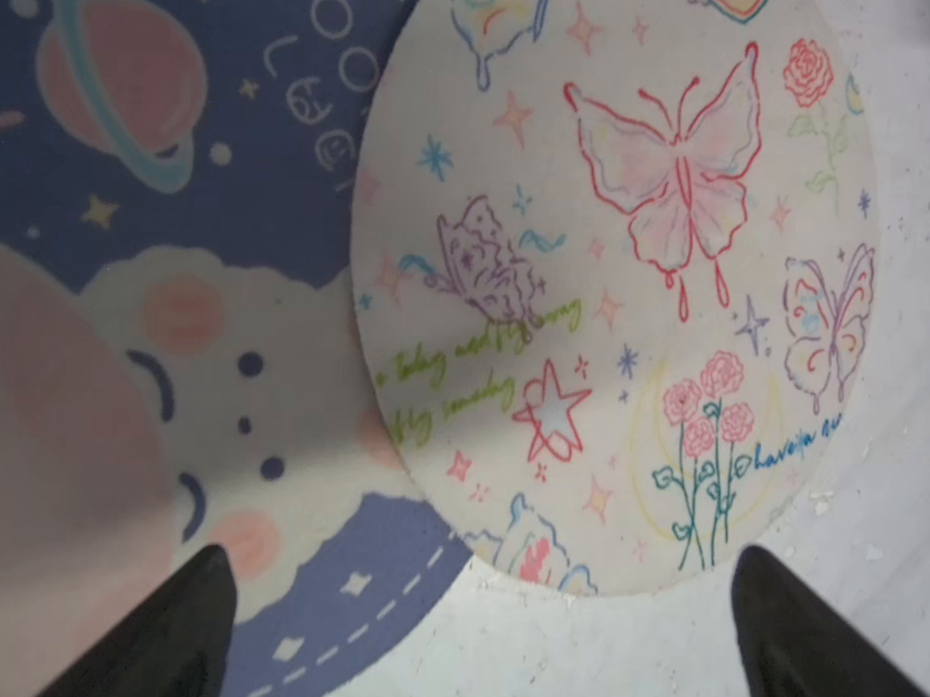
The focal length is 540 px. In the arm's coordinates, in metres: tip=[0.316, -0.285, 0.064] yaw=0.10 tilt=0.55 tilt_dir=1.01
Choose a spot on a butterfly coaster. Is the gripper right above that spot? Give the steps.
Butterfly coaster: pixel (619, 225)
Where the gripper would land: (435, 481)
Gap right in the image ≈ 0.050 m
Gap up in the image ≈ 0.060 m
Image right, in the arm's axes = (cos(yaw), sin(yaw)) = (cos(0.10), sin(0.10)) = (0.995, 0.100)
Image up, in the arm's axes = (-sin(yaw), cos(yaw)) = (-0.100, 0.995)
Move = gap right × image right + gap up × image up = 0.050 × (0.995, 0.100) + 0.060 × (-0.100, 0.995) = (0.044, 0.065) m
Goal = tip + move = (0.316, -0.285) + (0.044, 0.065) = (0.360, -0.220) m
Length of the move = √(0.044² + 0.065²) = 0.078 m
Lined up (within 0.02 m)? 0.078 ≥ 0.02, so no
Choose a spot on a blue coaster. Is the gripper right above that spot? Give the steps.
Blue coaster: pixel (66, 27)
Where the gripper would land: (435, 481)
Gap right in the image ≈ -0.072 m
Gap up in the image ≈ 0.094 m
Image right, in the arm's axes = (cos(yaw), sin(yaw)) = (cos(0.10), sin(0.10)) = (0.995, 0.100)
Image up, in the arm's axes = (-sin(yaw), cos(yaw)) = (-0.100, 0.995)
Move = gap right × image right + gap up × image up = -0.072 × (0.995, 0.100) + 0.094 × (-0.100, 0.995) = (-0.081, 0.086) m
Goal = tip + move = (0.316, -0.285) + (-0.081, 0.086) = (0.235, -0.199) m
Length of the move = √((-0.081)² + 0.086²) = 0.118 m
Lined up (within 0.02 m)? 0.118 ≥ 0.02, so no
